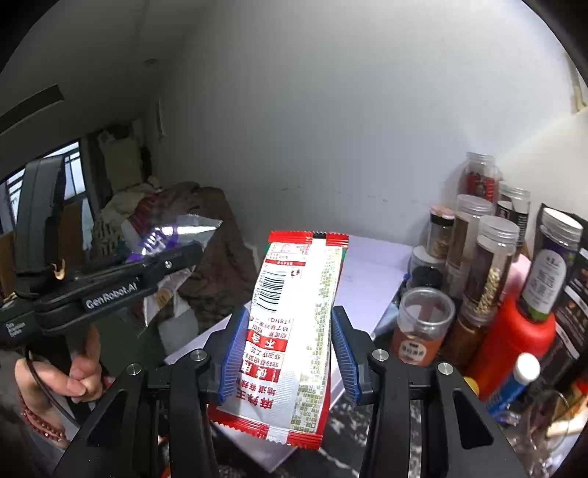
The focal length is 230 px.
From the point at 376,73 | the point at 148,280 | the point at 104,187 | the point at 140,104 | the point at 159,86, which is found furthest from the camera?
the point at 104,187

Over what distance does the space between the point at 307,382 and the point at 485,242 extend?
0.834 feet

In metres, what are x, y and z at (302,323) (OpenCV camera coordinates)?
(0.007, 0.039, 0.116)

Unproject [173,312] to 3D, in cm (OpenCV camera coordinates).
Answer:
(-43.8, 23.0, 74.9)

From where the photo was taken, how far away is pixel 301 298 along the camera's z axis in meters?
0.125

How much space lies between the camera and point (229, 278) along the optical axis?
2.920 ft

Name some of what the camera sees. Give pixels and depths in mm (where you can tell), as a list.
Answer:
- orange-labelled jar [418, 326]: 249 mm
- red bottle [515, 342]
- white open box [370, 268]: 465 mm
- black marble tabletop [345, 433]: 216 mm

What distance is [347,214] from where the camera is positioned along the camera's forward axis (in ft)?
1.851

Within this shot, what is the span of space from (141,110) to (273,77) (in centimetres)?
268.9

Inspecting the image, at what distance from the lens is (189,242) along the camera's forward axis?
0.178 m

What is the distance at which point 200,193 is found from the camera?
2.778ft

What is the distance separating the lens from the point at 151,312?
0.469 feet

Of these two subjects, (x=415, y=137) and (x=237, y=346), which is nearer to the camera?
(x=237, y=346)

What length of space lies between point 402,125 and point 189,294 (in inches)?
32.95

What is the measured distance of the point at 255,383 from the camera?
0.333 feet

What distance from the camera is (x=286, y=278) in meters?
0.135

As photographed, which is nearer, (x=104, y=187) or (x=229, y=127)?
(x=229, y=127)

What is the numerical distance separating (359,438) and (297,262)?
0.254m
